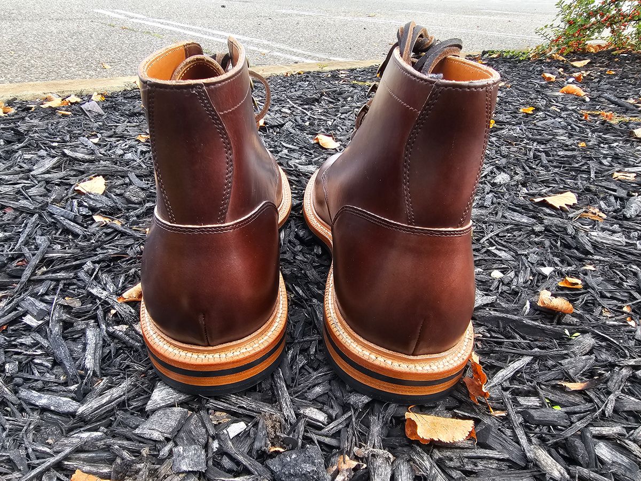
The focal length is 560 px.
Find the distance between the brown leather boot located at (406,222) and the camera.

283 mm.

